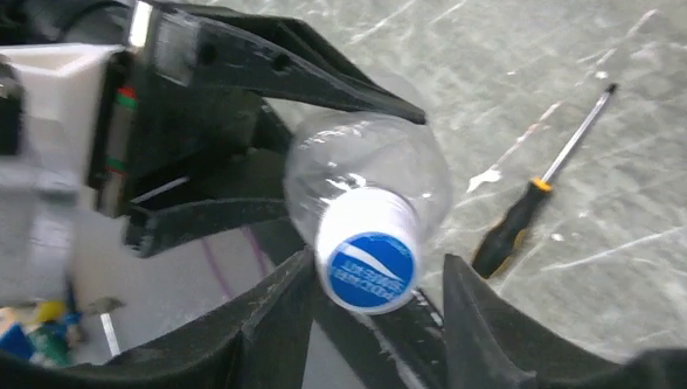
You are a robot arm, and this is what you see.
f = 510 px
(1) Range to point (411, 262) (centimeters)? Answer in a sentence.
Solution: Seen from the camera, point (411, 262) lies at a depth of 14.1cm.
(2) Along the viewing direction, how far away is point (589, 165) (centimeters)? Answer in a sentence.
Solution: From where the picture was taken, point (589, 165) is about 41.1cm away.
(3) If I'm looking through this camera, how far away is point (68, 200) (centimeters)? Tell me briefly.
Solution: Looking through the camera, point (68, 200) is about 13.5cm away.
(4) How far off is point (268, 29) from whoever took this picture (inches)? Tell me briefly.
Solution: Point (268, 29) sits 8.7in from the camera.
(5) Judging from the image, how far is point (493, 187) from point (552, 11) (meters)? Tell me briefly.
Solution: Going straight from point (493, 187) to point (552, 11) covers 0.162m.
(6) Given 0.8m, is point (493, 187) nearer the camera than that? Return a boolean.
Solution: True
